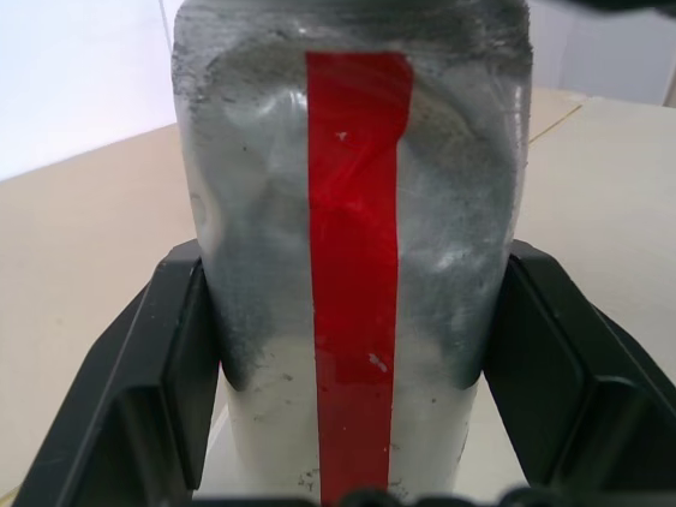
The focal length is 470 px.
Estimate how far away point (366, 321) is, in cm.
6.7
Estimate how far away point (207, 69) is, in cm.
6.1
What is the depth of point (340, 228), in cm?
6.1
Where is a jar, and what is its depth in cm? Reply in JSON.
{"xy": [353, 244], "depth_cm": 6.2}
